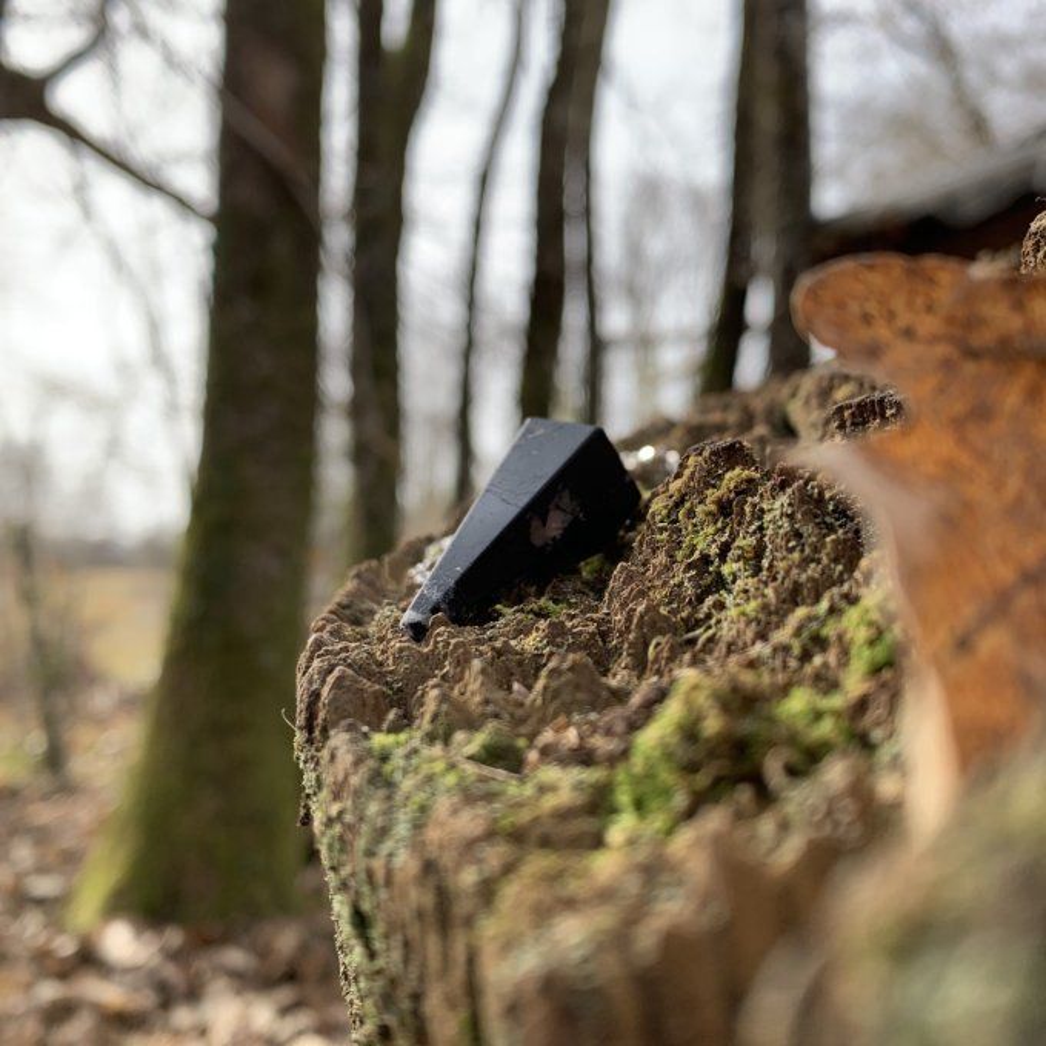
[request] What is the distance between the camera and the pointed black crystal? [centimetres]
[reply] 21.3
